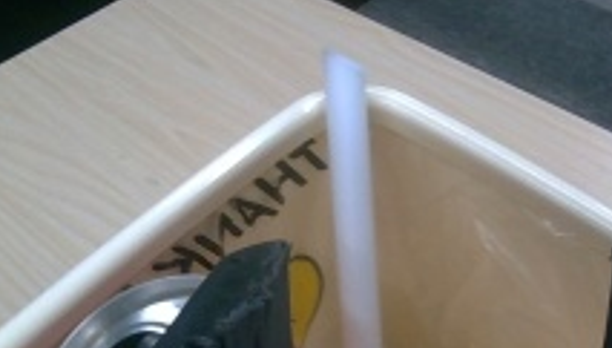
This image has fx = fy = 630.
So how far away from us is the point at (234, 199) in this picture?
The point at (234, 199) sits about 0.190 m away.
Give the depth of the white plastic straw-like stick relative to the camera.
About 0.179 m from the camera.
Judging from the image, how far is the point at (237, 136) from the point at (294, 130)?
That's roughly 0.223 m.
